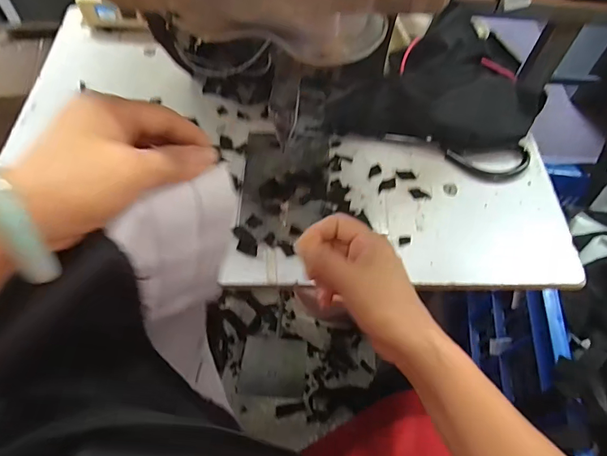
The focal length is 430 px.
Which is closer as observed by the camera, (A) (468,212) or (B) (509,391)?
(A) (468,212)

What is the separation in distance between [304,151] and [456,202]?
7.07 inches

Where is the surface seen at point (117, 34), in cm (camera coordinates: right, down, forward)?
(-24.6, -25.8, 58.5)

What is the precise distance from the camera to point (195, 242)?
31.4cm

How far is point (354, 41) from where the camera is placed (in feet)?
1.048

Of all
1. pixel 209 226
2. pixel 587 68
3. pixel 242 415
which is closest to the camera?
pixel 209 226

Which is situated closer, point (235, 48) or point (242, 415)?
point (235, 48)

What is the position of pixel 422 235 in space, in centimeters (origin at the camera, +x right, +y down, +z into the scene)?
(12.5, 0.7, 44.5)

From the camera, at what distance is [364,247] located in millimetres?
341

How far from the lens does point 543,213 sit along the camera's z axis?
45.9cm

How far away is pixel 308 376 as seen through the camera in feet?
3.395

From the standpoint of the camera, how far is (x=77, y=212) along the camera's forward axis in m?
0.223

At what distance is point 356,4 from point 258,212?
23.4cm

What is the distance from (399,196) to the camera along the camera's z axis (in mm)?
467

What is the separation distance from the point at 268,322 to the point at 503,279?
0.749 m

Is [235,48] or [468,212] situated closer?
[468,212]

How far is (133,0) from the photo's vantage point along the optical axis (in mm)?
267

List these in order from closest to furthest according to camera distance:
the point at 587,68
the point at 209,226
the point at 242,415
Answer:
the point at 209,226, the point at 242,415, the point at 587,68

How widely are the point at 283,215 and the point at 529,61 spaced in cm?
57.4

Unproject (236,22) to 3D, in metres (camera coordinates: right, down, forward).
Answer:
(-0.045, -0.140, 0.294)

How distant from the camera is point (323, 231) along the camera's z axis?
364 mm

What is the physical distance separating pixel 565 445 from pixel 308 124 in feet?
1.706

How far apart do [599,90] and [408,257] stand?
1.384 m
